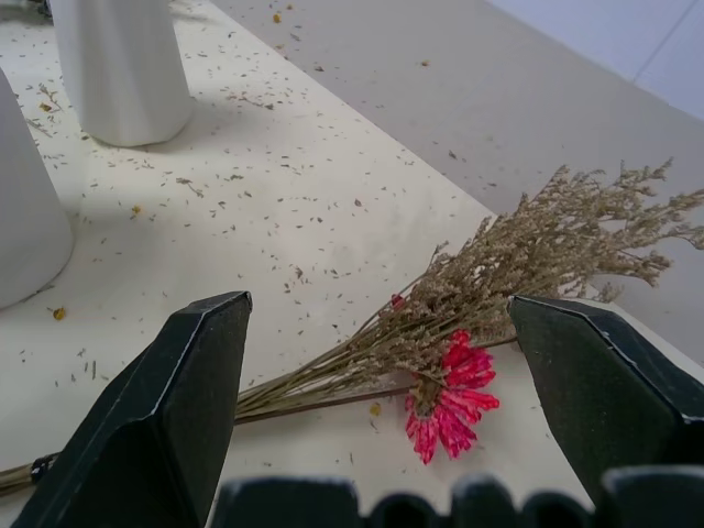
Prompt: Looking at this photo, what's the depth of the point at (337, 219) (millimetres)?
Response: ~290 millimetres.

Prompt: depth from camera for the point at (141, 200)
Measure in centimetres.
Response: ~25.9 centimetres.

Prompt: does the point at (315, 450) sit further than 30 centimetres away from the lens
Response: Nope.

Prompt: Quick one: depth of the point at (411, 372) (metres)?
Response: ~0.191 metres.

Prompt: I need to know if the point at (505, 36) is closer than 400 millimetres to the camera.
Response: Nope.

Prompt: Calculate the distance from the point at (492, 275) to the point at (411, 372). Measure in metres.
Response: ~0.058 metres.

